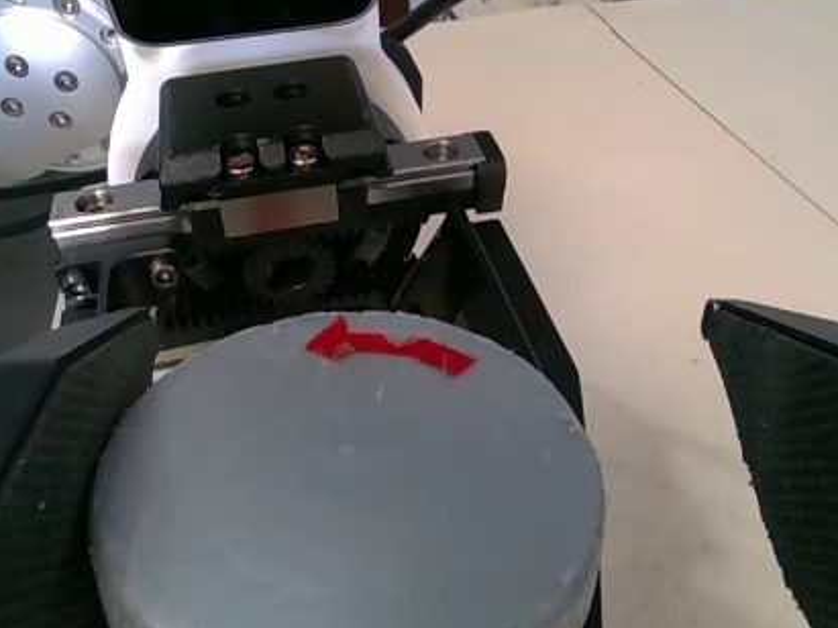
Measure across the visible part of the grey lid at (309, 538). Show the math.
Real span ≈ 4.7 cm
Endpoints: (92, 538), (600, 538)
Apparent span = 600 − 92 = 508 px
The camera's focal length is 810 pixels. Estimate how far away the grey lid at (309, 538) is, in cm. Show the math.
Depth = focal length × real span ÷ apparent span = 810 × 4.7 ÷ 508 = 7.5 cm
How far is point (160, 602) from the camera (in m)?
0.067
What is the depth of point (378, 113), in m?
0.157
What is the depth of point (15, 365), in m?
0.075
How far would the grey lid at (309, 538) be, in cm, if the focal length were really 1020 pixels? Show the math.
Depth = focal length × real span ÷ apparent span = 1020 × 4.7 ÷ 508 = 9.4 cm
